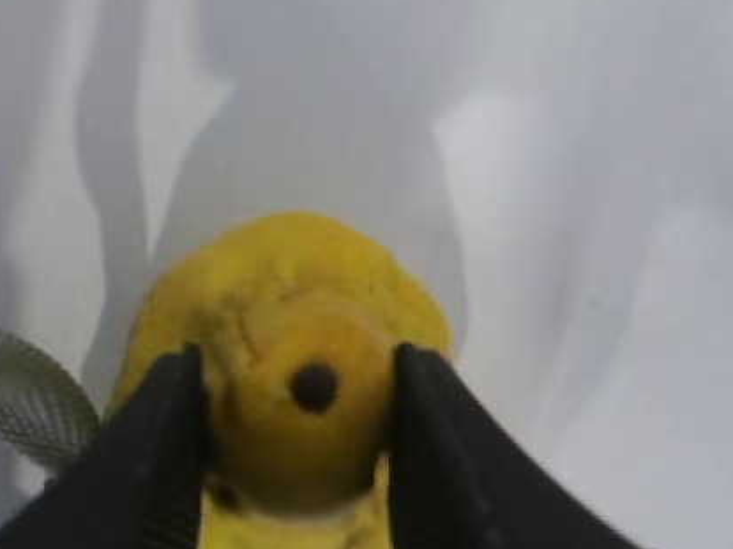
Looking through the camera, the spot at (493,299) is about 196 mm away.
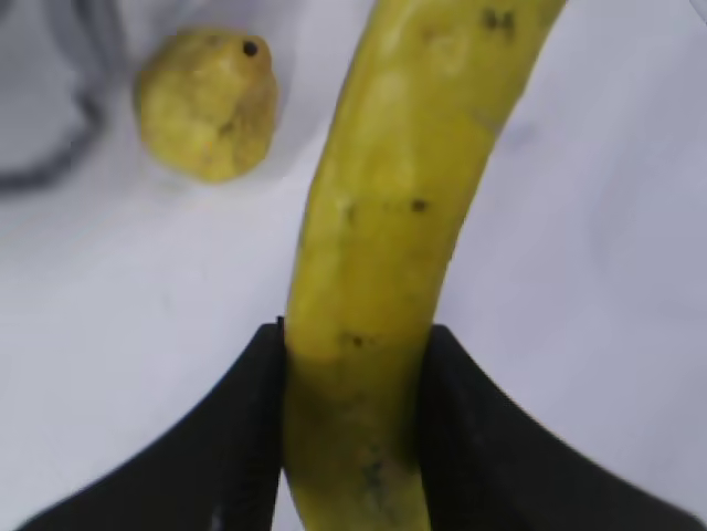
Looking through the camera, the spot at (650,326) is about 380 mm away.
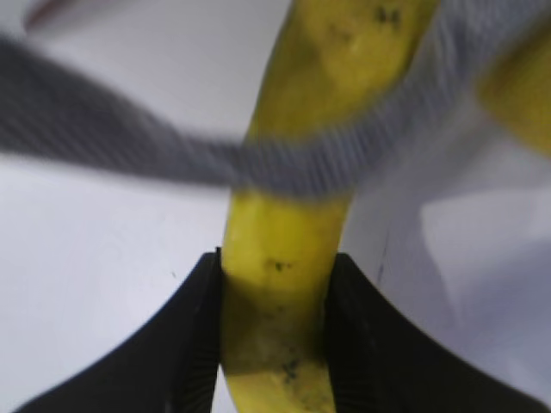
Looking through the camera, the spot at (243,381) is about 99 mm away.
